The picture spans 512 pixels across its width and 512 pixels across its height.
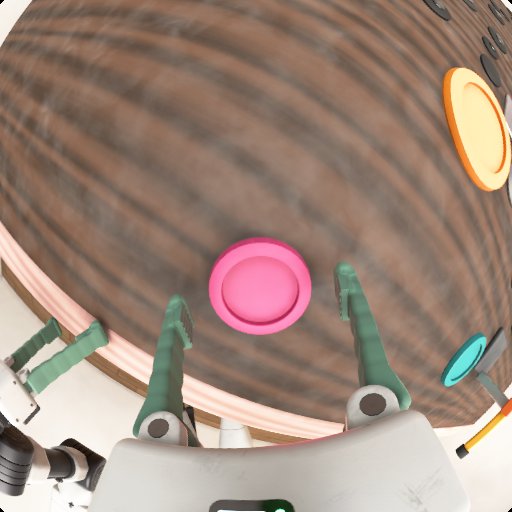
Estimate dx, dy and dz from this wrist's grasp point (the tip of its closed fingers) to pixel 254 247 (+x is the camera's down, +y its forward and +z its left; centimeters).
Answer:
(-4.0, 0.3, 0.5)

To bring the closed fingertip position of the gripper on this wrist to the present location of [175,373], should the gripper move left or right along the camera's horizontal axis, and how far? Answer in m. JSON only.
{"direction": "left", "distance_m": 0.048}

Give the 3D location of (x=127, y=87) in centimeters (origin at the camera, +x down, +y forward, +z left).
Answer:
(-16.7, 14.1, 12.7)

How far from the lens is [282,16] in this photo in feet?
0.390

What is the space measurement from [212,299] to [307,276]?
8.8 centimetres

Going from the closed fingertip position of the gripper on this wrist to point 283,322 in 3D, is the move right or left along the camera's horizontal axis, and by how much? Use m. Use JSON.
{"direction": "right", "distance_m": 0.022}

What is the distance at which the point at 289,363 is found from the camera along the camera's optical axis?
23.3 cm

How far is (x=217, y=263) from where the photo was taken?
183 millimetres

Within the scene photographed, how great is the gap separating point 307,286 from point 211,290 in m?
0.086

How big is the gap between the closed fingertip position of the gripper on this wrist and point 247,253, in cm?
3.7

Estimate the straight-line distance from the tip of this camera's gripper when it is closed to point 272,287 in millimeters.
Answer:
24

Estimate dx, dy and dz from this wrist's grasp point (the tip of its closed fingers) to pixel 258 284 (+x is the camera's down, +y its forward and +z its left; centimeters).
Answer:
(-0.8, 2.0, 0.2)

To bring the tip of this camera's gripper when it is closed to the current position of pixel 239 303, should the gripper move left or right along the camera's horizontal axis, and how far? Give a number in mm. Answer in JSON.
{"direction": "left", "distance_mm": 19}

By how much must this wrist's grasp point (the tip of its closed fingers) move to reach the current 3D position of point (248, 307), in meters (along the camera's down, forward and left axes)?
(0.015, 0.027, 0.011)

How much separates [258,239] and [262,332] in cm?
9.1

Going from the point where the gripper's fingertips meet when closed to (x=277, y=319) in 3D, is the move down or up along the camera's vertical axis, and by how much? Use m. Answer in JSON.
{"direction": "down", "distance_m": 0.028}

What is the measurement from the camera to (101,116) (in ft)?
0.487

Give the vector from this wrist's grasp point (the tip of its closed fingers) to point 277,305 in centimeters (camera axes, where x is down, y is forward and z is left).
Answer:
(1.4, 2.7, -1.6)

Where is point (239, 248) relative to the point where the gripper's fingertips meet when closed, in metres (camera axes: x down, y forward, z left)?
(-0.039, 0.004, 0.018)

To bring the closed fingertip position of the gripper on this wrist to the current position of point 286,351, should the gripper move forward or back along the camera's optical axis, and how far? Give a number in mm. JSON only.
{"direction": "forward", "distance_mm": 53}
